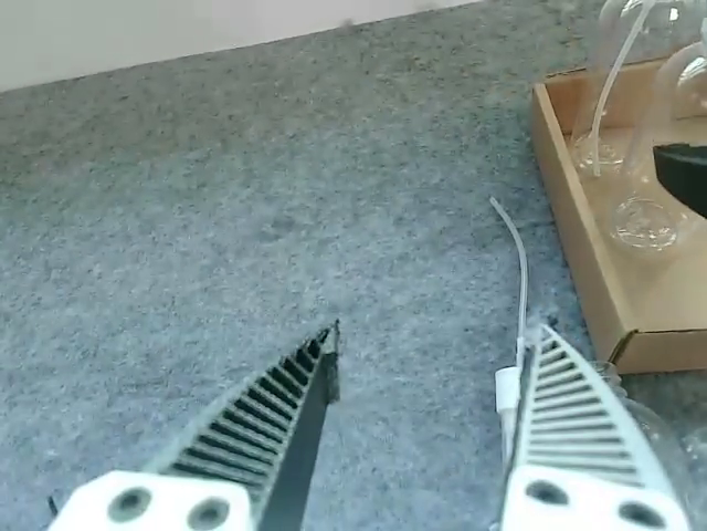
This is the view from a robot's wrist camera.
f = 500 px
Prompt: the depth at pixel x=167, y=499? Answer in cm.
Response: 7.3 cm.

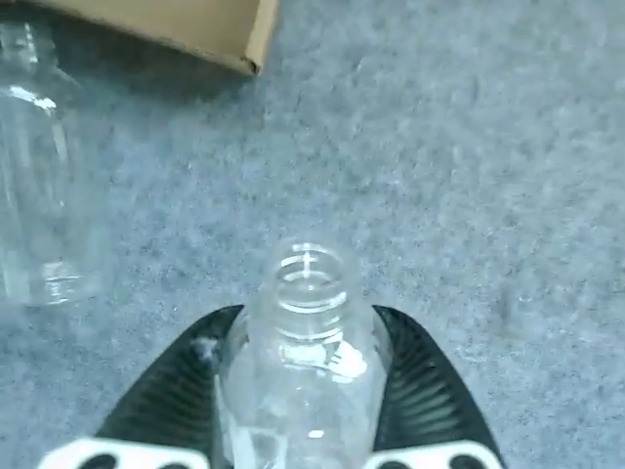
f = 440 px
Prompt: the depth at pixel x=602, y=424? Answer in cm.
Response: 26.1 cm.

